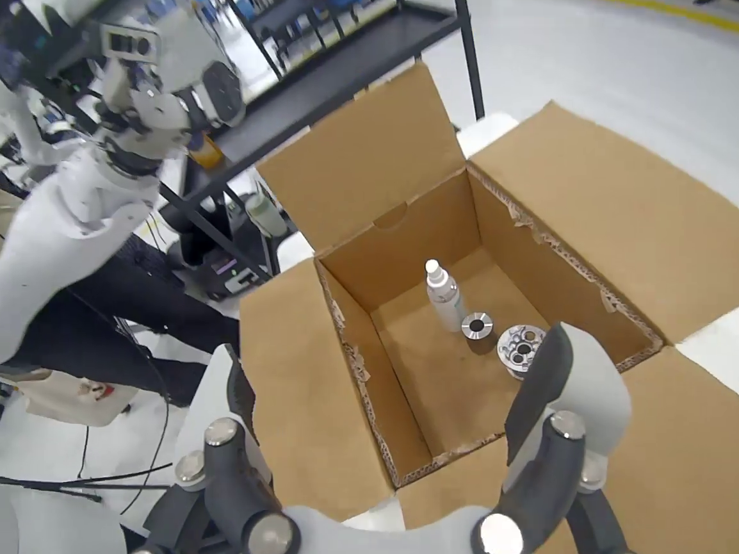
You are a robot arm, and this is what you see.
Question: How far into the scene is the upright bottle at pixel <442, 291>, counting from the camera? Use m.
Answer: 0.365 meters.

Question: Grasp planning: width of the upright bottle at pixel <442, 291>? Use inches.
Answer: 1.5 inches.

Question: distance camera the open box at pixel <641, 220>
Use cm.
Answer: 25.6 centimeters.

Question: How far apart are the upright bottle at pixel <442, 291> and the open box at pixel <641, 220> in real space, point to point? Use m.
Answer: 0.204 meters.

